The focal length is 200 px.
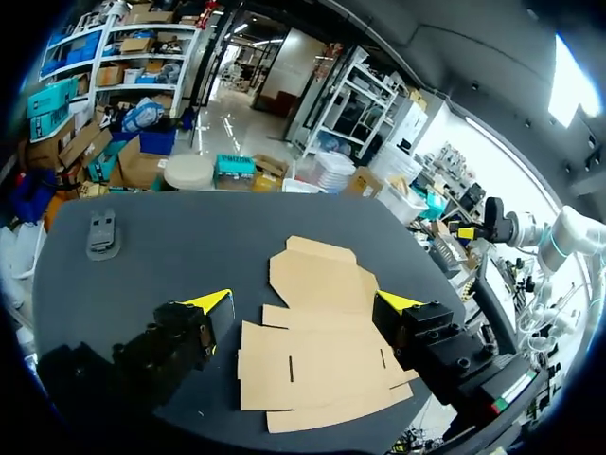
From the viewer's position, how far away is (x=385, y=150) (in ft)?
6.026

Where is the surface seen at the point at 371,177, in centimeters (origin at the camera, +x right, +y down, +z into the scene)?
(67.4, -45.2, 190.3)

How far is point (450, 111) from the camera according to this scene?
3.467 metres

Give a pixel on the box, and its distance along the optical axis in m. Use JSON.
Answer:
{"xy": [323, 347], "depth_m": 0.284}

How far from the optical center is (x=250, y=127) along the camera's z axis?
3.268m

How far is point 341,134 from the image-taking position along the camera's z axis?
299.5cm

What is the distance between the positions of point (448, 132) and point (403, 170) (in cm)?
374.0

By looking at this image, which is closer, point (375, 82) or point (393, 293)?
point (393, 293)

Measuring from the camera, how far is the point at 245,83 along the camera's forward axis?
15.241ft

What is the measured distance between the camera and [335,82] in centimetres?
235.9

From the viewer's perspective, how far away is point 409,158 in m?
1.663

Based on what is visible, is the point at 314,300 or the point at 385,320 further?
the point at 314,300

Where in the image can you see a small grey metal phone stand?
(101, 234)

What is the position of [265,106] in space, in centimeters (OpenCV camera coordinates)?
(-100.7, -299.2, 448.0)

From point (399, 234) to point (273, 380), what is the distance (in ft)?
2.209

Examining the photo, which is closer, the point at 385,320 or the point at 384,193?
the point at 385,320

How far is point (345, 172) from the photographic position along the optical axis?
201.3 cm

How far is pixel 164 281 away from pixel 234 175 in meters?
1.569

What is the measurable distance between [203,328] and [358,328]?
34.5 centimetres
